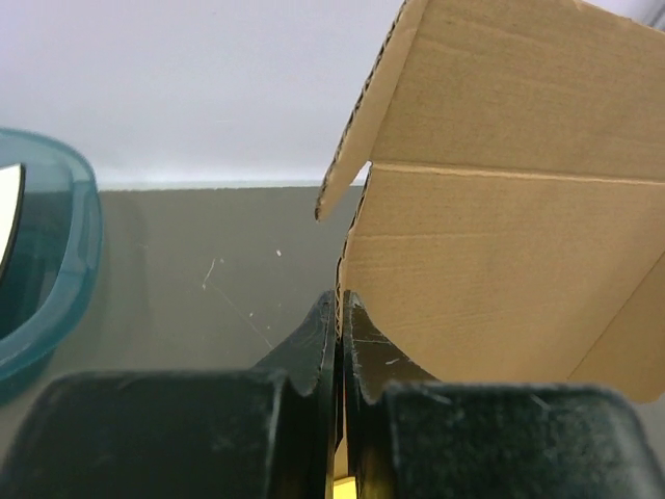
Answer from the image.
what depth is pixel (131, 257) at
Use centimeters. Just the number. 38.9
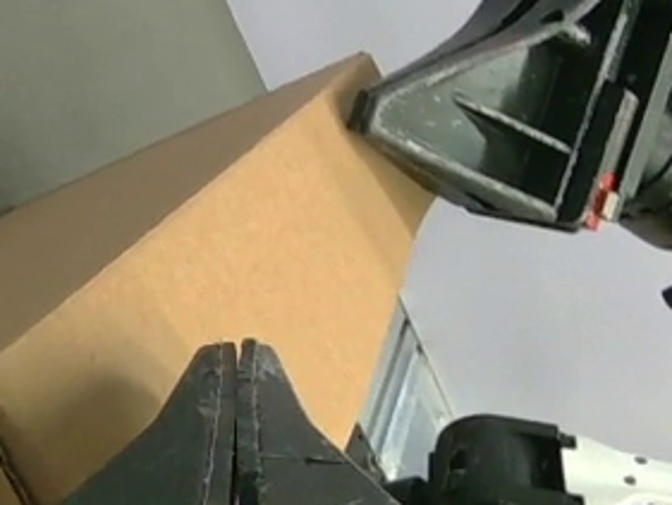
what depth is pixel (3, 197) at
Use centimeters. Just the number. 41.6
